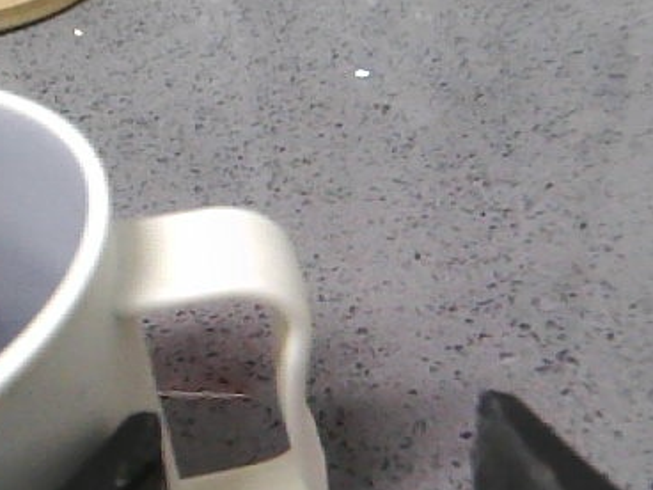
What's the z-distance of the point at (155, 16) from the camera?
Roughly 32.1 cm
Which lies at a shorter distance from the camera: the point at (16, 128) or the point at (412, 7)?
The point at (16, 128)
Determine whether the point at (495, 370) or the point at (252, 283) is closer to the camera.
The point at (252, 283)
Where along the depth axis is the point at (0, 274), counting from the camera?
Roughly 14.0 cm
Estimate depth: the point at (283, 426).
Roughly 18.3 cm
